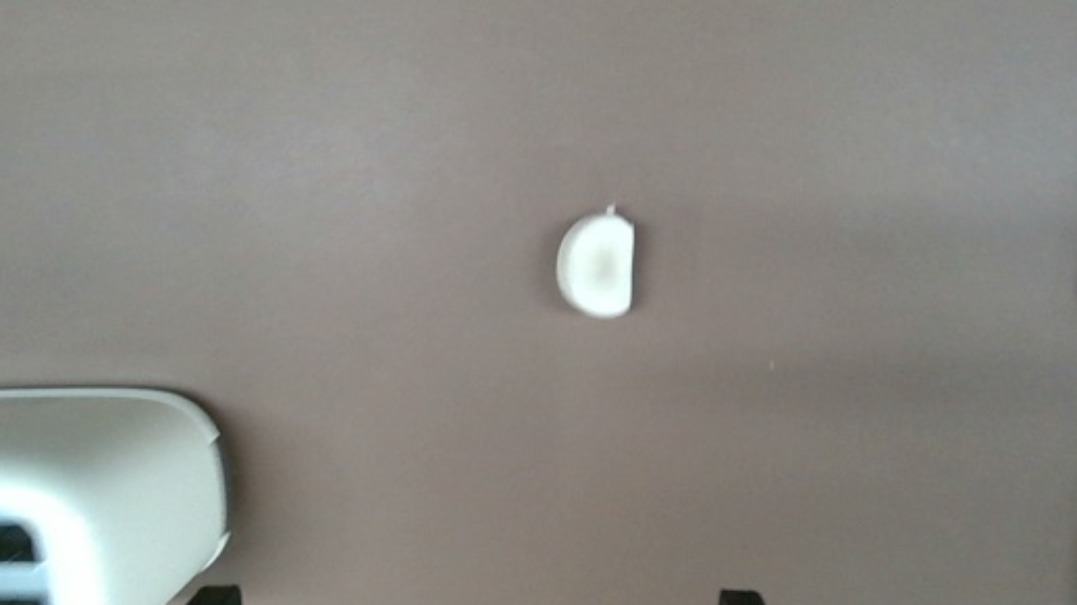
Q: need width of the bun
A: 4.9cm.
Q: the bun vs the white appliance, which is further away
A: The bun.
